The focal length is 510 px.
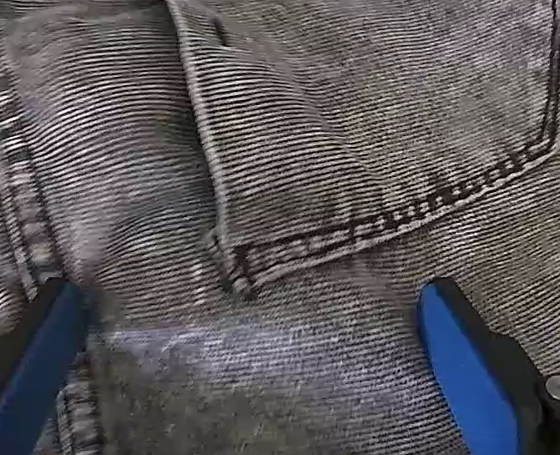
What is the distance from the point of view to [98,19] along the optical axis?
11.9cm

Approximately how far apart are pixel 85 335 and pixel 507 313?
93mm

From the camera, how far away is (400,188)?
115 mm

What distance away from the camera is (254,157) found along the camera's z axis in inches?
4.40

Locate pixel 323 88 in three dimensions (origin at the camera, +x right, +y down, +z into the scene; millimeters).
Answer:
(11, -33, 120)

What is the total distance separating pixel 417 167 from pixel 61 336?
8.6 cm

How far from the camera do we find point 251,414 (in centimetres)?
10.6

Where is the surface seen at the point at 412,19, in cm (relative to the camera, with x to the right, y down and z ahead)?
(3.7, -5.5, 12.9)

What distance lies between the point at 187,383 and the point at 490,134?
0.092 metres

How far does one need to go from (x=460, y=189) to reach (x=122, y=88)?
83mm

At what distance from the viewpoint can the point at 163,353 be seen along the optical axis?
0.107m

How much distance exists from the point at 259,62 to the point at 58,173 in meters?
0.055

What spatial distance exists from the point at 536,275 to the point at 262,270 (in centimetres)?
6.3

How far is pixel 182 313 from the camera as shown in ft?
0.353

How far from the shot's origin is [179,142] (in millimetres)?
112

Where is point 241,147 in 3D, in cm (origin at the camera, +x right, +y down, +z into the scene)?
(-0.8, -1.8, 11.2)

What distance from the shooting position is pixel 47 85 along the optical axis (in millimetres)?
113

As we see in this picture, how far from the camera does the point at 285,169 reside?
0.112m
